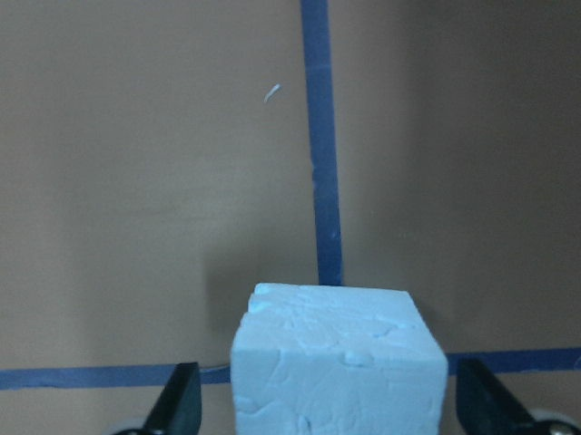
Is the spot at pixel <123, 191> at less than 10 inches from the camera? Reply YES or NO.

YES

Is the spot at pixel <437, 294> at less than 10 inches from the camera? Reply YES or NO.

YES

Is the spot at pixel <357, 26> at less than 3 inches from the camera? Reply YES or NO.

NO

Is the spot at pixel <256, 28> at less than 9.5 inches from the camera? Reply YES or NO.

YES

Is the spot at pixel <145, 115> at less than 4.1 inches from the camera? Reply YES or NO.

NO

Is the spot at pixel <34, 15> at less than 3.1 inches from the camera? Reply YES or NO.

NO

